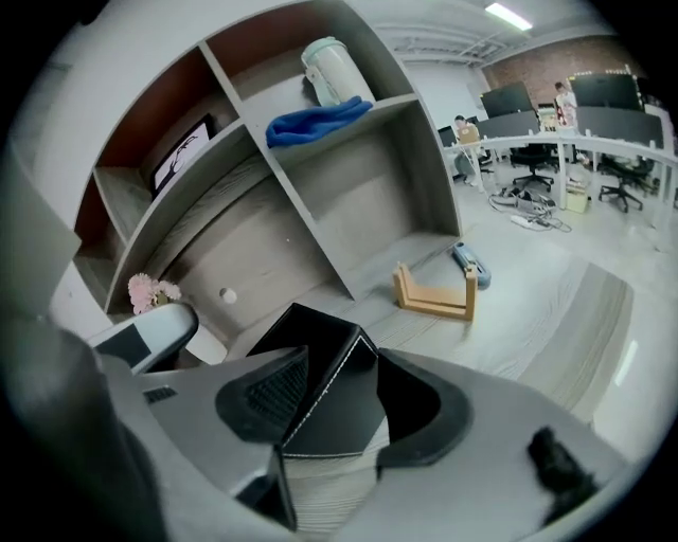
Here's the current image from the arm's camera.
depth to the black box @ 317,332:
12.2 cm.
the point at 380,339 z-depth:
20.7 cm.
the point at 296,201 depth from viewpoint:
20.2 cm.
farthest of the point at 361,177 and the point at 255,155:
The point at 361,177.
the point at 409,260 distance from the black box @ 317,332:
25.3 cm.
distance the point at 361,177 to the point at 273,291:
35.2 cm.
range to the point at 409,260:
31.0 cm.
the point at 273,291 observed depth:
39.6 cm.
